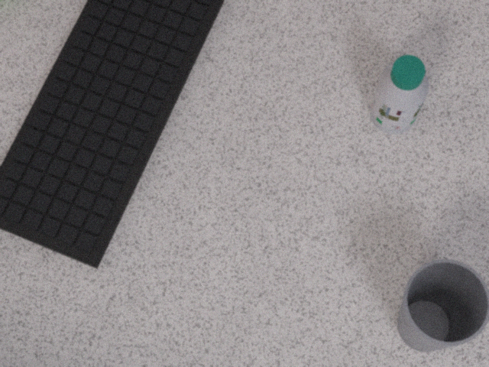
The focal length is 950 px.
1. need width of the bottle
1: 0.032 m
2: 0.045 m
2: 0.045 m
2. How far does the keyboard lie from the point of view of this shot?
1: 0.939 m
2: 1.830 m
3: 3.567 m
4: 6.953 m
1: 0.939 m
